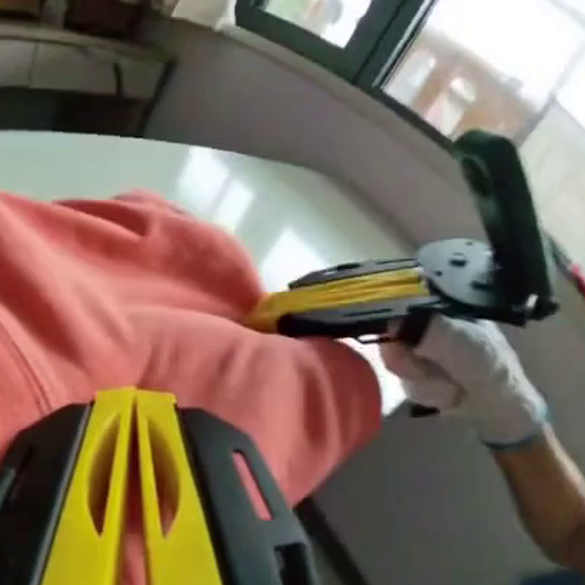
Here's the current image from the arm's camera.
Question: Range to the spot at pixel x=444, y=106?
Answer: roughly 118.6 cm

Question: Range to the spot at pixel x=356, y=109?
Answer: roughly 94.2 cm

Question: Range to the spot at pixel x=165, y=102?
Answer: roughly 127.1 cm

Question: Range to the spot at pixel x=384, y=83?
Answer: roughly 124.6 cm

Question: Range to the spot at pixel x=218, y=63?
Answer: roughly 113.9 cm

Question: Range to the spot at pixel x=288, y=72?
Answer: roughly 102.7 cm

